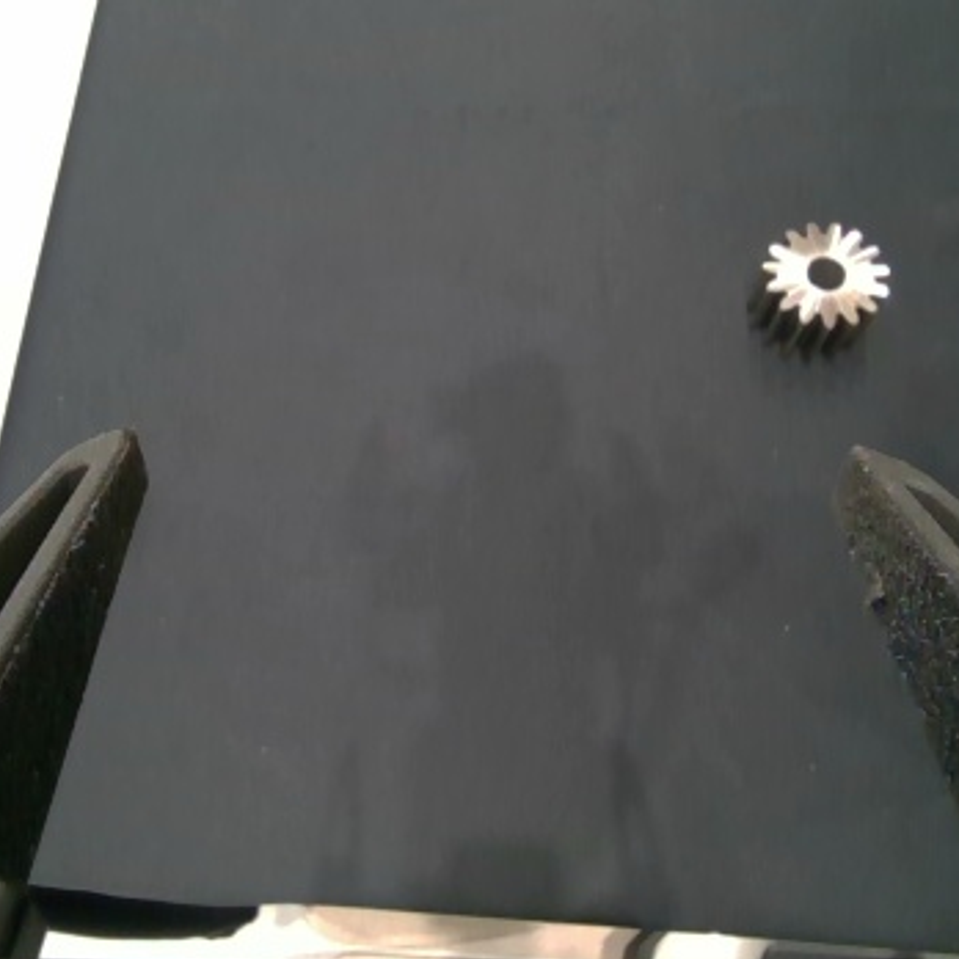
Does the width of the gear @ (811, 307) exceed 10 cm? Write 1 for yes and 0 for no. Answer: 0
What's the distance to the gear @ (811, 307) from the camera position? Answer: About 14.6 in.
